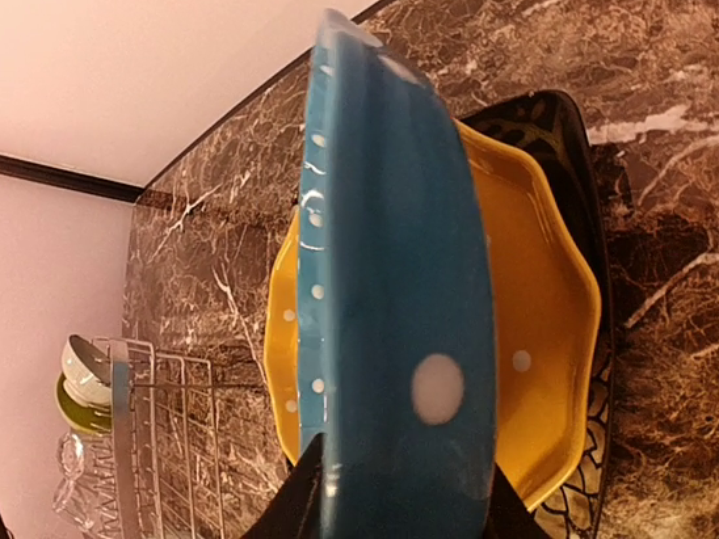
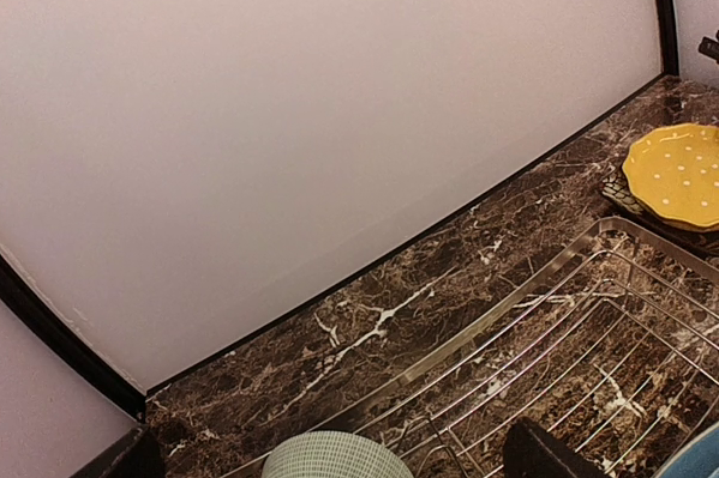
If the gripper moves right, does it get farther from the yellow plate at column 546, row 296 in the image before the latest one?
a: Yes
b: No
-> b
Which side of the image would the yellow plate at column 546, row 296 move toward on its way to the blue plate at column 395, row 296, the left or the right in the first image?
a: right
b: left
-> b
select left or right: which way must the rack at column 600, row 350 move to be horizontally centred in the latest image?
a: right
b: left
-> b
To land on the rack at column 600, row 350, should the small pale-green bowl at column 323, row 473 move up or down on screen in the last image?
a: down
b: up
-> b
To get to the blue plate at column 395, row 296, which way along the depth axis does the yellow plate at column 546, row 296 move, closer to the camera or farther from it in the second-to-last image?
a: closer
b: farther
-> a
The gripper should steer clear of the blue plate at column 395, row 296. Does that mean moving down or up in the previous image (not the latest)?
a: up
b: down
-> b
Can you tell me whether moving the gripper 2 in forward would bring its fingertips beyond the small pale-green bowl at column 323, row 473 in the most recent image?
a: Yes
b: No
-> b
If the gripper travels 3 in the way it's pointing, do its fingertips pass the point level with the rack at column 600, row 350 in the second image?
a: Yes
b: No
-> b
